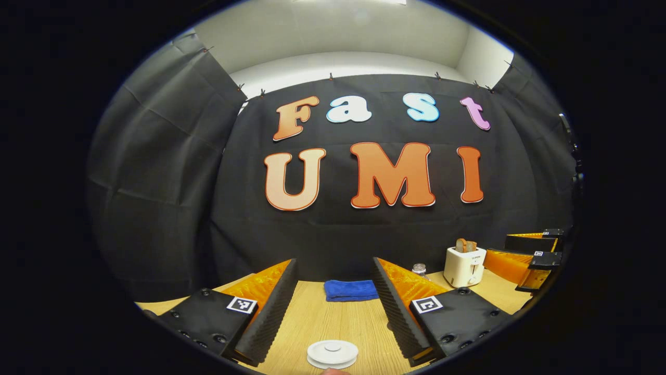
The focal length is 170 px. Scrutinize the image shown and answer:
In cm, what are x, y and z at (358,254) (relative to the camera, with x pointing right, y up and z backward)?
(10.1, -30.5, -62.9)

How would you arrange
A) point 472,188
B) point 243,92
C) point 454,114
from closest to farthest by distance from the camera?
point 472,188
point 454,114
point 243,92

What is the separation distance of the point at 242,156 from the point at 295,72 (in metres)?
1.016

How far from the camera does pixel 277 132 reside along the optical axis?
2.817 ft

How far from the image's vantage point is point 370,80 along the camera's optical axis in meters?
0.847

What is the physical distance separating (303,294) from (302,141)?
0.788 meters

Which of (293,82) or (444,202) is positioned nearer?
(444,202)

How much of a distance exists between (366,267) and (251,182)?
2.372ft

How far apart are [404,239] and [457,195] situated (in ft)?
1.054

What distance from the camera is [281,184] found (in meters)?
0.754

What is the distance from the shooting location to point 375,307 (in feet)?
1.310

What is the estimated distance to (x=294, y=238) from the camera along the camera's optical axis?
682 mm

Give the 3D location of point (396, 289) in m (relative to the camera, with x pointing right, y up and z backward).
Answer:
(0.041, -0.074, -0.084)

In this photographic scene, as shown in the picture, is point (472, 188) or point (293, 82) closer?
point (472, 188)

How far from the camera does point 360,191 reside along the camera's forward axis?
0.676 m

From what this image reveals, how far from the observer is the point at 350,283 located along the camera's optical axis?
56.4 cm

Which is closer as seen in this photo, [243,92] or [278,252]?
[278,252]

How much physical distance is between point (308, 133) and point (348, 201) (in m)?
0.453

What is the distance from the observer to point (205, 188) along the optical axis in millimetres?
672

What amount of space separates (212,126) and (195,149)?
216mm

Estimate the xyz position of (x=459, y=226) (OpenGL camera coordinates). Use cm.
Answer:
(54.3, -18.6, -54.9)

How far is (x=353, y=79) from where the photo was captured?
0.874 meters

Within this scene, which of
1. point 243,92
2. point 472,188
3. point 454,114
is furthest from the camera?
point 243,92
